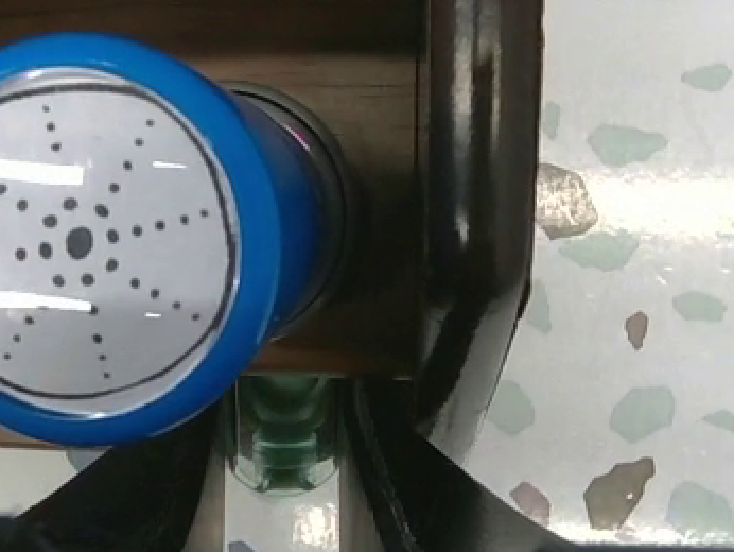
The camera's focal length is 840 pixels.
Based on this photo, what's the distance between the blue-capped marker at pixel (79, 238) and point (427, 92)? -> 32 millimeters
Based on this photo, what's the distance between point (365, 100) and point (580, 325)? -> 107 millimeters
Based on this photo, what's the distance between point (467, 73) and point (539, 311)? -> 139 millimeters
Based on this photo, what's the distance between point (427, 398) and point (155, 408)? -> 46 millimeters
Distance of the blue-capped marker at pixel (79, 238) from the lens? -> 52 millimeters
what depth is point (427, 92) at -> 70 millimeters
